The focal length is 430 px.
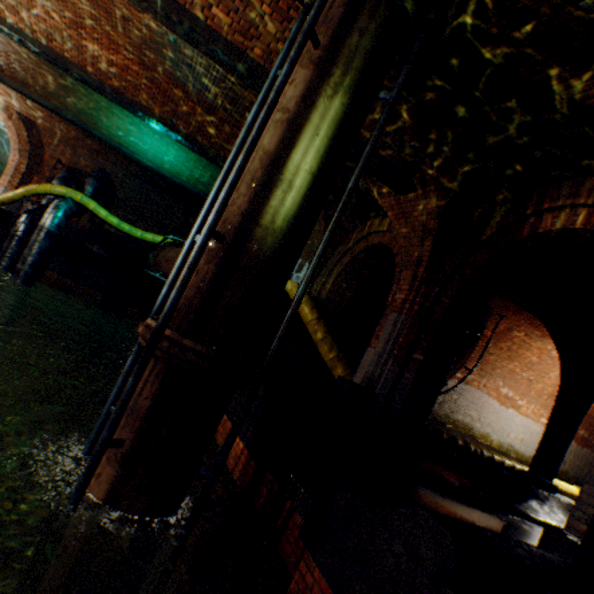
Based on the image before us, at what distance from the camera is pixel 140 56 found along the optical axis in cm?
909

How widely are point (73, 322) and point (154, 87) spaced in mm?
11005

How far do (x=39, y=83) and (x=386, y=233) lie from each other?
451 inches

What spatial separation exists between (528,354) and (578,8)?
43.9 feet

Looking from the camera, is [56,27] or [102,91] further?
[102,91]

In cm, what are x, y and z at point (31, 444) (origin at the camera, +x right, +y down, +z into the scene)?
(-786, 442, 1281)

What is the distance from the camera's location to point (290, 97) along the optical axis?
441cm

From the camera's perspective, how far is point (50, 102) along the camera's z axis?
14.4 m

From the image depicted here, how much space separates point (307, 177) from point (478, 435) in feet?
46.8

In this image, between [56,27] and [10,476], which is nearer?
[56,27]

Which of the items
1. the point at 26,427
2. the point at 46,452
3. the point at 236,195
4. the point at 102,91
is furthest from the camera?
the point at 26,427

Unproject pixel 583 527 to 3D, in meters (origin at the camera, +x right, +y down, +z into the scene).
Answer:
(2.87, 2.31, 4.03)

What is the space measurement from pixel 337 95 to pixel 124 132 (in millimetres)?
12089

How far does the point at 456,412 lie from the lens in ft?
48.8

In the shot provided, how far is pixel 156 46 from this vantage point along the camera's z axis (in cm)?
837

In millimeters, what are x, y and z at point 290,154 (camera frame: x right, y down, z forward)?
(-55, -1372, 4299)

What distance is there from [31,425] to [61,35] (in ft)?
37.2

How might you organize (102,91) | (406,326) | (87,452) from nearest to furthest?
(87,452) → (406,326) → (102,91)

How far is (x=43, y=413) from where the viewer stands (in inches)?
595

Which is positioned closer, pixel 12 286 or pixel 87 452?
pixel 87 452

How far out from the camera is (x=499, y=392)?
15.5 m

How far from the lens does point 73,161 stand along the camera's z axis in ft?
62.6

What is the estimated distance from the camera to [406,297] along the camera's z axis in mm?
8016
